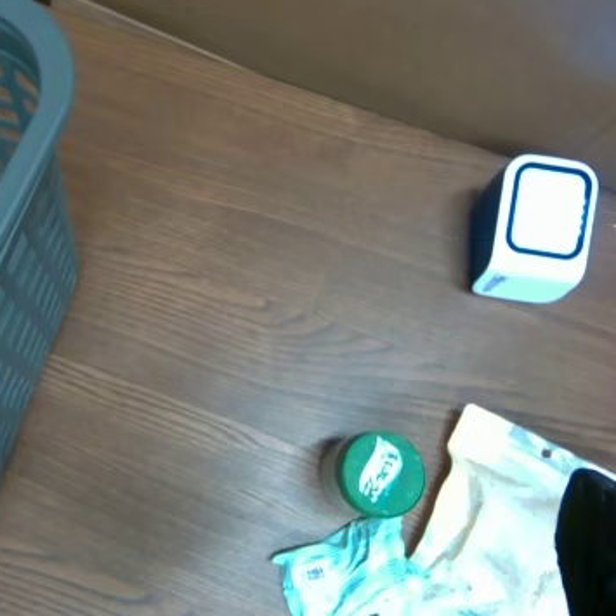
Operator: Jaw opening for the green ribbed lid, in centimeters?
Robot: About 6.8 centimeters across.
